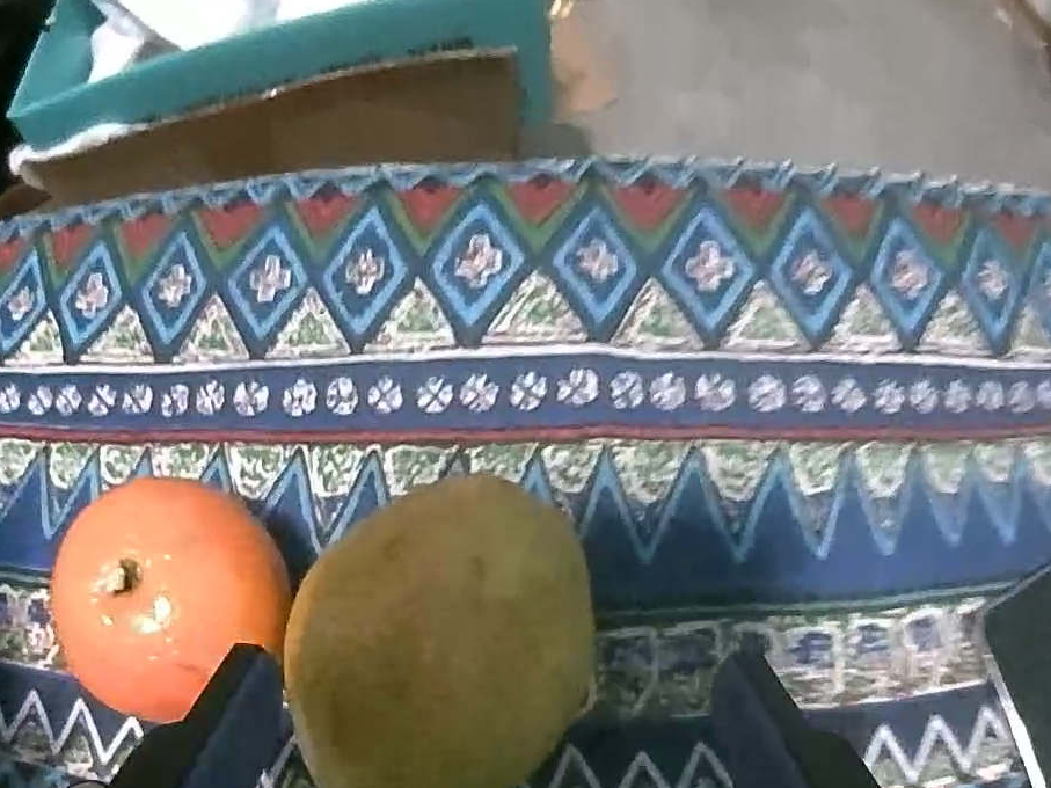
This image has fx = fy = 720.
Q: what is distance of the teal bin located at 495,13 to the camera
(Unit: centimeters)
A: The depth is 35.3 cm.
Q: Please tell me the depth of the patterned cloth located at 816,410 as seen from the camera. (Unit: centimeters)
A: About 20.0 cm from the camera.
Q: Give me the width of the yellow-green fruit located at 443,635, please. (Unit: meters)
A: Maybe 0.072 m.
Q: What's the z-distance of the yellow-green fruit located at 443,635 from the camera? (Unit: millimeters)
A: It's 128 mm away.
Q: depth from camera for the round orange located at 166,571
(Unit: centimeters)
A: The round orange located at 166,571 sits about 14.5 cm away.
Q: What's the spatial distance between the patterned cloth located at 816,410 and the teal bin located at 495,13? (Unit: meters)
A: Close to 0.307 m.
